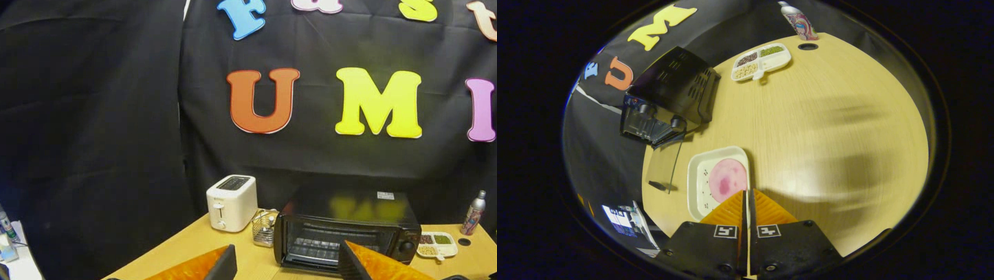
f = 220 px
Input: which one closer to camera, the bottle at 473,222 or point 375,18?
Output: the bottle at 473,222
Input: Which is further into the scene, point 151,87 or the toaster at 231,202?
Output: point 151,87
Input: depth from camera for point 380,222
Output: 35.6 centimetres
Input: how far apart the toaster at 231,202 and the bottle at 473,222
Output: 79.6 centimetres
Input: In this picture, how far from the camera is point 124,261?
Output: 70.9 centimetres
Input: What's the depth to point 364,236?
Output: 49.0 centimetres
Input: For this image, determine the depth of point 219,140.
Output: 92.9 centimetres
